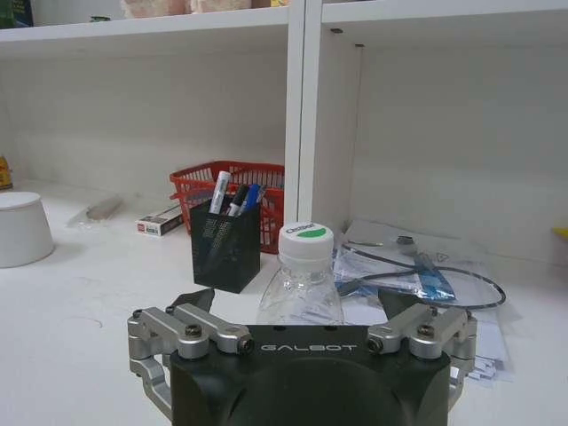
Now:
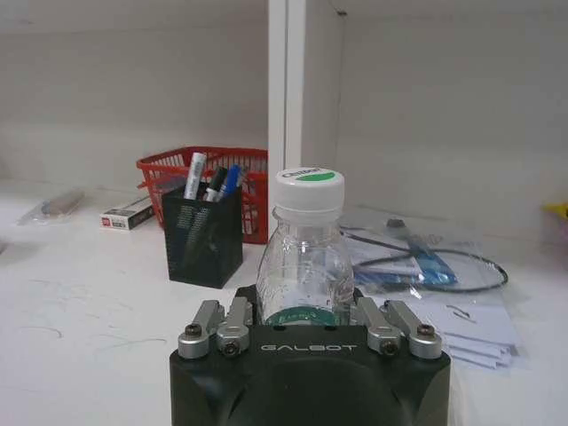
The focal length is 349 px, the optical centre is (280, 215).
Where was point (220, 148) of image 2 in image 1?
[244, 163]
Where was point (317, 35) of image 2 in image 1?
[332, 71]
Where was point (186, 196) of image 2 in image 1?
[211, 210]
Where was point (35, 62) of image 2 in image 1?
[86, 82]
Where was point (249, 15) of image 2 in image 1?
[275, 46]
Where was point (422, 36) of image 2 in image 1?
[435, 66]
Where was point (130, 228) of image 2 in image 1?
[162, 234]
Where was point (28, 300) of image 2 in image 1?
[75, 294]
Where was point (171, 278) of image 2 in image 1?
[196, 281]
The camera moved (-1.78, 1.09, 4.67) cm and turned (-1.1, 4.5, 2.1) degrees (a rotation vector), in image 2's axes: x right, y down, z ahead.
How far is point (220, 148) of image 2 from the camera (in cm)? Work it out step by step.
Match in image 1: (244, 163)
Lens distortion: small
With the camera's turn undone = (244, 163) rotated by (1.1, -4.5, -2.1) degrees = (214, 157)
Parallax in y = 157 - 148 = 9 px, too small to triangulate
Depth by eye: about 66.6 cm
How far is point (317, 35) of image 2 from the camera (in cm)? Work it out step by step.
Match in image 1: (332, 71)
Lens distortion: small
With the camera's turn undone = (332, 71) rotated by (1.1, -4.5, -2.1) degrees = (299, 63)
Parallax in y = 63 - 35 = 28 px
Pixels from centre = 63 - 215 = -152 px
Depth = (focal length * move down - pixels from centre * move ahead) / parallax = (349 * 1.09 - (-152) * 4.67) / 28 = (380.41 - (-709.84)) / 28 = 1090.25 / 28 = 38.9 cm
